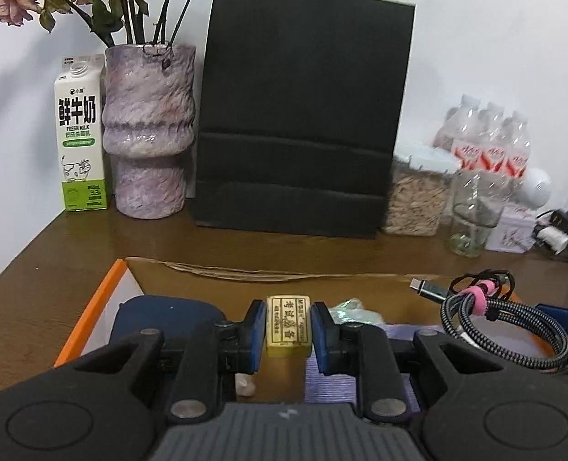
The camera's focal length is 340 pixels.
### From where the camera is, is the purple vase @ (151, 129) the more distant one compared to the small yellow eraser @ (288, 327)? Return a boolean.
true

### Measure the straight-line distance from the small yellow eraser @ (288, 327) to the purple vase @ (151, 129). A rough figure will do.
0.36 m

### Work out which of the black paper bag @ (306, 115) and the dark blue pouch @ (164, 319) is closer to the camera.
the dark blue pouch

### Which is at less depth: the brown table @ (41, 266) or the open box @ (103, 298)?
the open box

### For this image, determine the depth of the milk carton @ (80, 134). A rough figure will do.
0.42 m

### How much distance lies between the open box @ (103, 298) and the black paper bag @ (306, 115), point to point? A rough figure will do.
0.32 m

